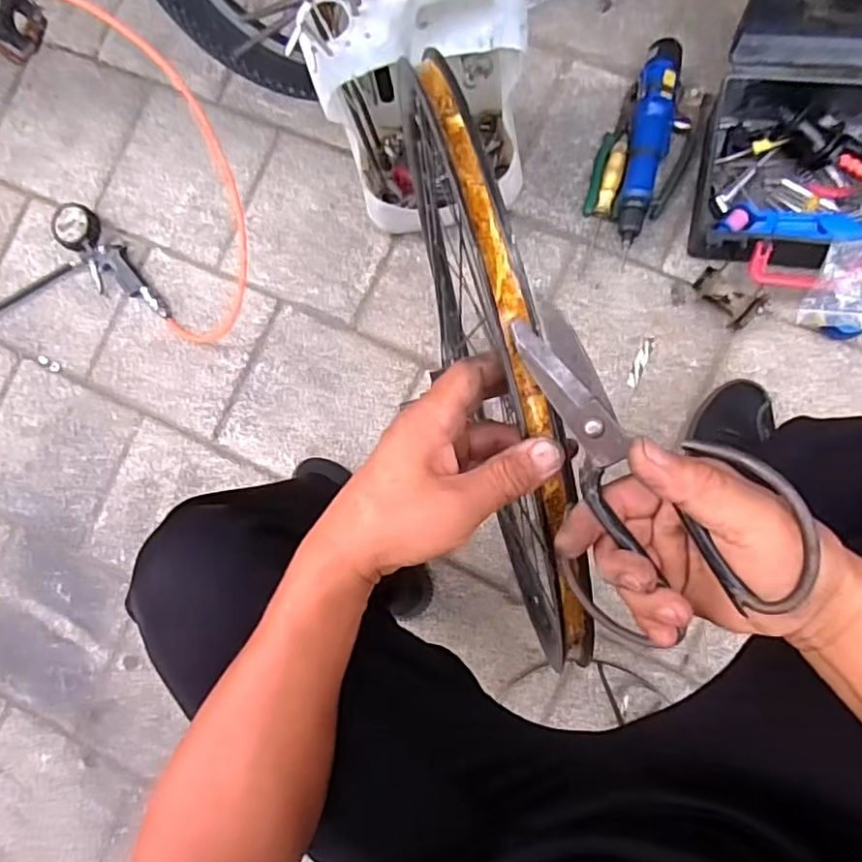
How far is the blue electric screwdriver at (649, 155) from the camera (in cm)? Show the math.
Edges: (664, 37), (631, 244)
Real size across the view ≈ 29.2 cm
Size in the image = √((664 − 631)² + (244 − 37)²) = 210 px
Focal length ≈ 630 px
Depth = focal length × real size / size in the image = 630 × 29.2 / 210 = 87.6 cm
